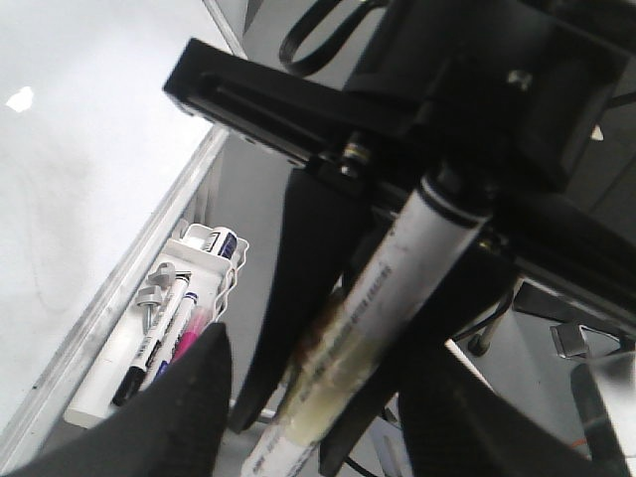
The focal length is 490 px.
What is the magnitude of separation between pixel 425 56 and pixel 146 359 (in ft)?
1.322

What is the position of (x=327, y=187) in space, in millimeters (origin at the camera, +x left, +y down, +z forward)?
(-2, -8, 123)

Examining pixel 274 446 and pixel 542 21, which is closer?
pixel 542 21

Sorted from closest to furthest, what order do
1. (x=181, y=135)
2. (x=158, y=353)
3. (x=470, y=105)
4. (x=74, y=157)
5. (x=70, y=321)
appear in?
(x=470, y=105) → (x=70, y=321) → (x=74, y=157) → (x=181, y=135) → (x=158, y=353)

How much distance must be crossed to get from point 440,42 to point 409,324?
67 millimetres

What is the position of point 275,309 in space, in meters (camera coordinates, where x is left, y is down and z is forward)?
(0.011, 0.024, 0.130)

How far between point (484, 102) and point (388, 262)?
0.137 feet

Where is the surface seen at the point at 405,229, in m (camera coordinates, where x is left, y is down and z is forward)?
(-0.017, 0.002, 0.095)

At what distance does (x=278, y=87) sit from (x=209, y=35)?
396mm

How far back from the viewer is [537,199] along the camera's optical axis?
0.399 feet

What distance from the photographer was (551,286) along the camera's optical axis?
0.139 meters

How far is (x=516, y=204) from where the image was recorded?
0.123 m

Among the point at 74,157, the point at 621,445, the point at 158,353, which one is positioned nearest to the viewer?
the point at 621,445

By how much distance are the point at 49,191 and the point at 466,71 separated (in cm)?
25.1

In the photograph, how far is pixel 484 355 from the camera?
4.990 ft

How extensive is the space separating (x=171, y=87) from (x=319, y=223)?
6.0 centimetres

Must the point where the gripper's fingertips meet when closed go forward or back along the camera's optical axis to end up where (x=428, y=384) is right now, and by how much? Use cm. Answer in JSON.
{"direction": "back", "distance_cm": 2.6}

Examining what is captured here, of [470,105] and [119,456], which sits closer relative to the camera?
[119,456]

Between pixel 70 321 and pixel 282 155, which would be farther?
pixel 70 321

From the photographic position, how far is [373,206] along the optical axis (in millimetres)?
128

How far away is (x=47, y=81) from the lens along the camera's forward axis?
0.297m

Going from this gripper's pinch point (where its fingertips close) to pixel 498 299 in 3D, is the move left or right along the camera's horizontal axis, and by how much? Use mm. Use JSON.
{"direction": "right", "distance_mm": 45}

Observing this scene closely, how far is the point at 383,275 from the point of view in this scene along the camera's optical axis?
101 millimetres

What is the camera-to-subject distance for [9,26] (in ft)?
0.924

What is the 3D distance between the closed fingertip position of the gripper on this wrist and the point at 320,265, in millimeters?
23

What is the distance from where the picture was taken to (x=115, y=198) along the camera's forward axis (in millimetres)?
323

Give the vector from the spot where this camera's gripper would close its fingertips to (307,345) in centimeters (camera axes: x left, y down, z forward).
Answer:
(0.2, 0.0, 1.0)
